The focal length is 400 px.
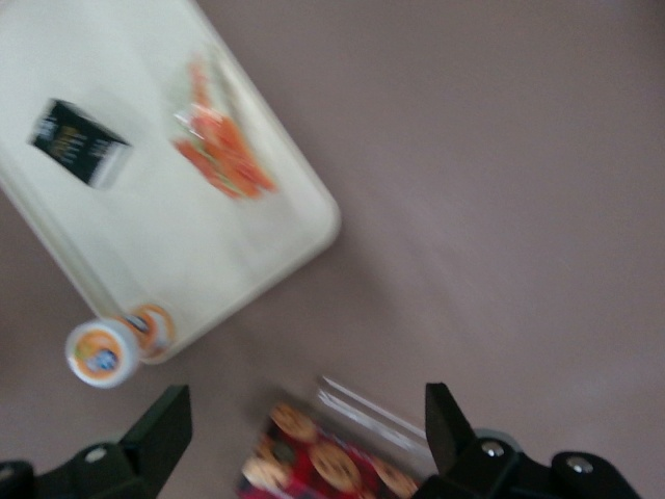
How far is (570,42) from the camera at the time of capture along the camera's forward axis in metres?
0.362

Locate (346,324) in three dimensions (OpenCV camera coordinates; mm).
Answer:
(9, 75, 400)

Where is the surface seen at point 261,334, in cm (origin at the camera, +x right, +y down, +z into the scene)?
(-7.7, 8.6, 40.7)

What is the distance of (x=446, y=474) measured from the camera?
3.22 inches

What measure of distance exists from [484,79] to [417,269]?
18.9cm

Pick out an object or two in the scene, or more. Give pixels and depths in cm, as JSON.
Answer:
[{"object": "tray", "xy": [136, 251], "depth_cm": 40.8}]

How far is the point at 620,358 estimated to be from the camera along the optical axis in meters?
0.383

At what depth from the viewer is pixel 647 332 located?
0.379 m

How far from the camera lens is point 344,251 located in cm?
39.4

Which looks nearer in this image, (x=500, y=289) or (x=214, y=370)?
(x=500, y=289)

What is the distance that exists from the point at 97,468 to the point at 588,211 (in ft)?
1.361

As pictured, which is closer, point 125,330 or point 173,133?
point 125,330

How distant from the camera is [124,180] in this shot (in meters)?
0.403

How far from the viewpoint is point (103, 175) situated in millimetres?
386

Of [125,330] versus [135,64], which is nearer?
[125,330]

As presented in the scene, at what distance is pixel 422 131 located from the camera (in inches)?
14.90

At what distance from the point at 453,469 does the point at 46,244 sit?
0.467m

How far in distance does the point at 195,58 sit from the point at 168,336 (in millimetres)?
274
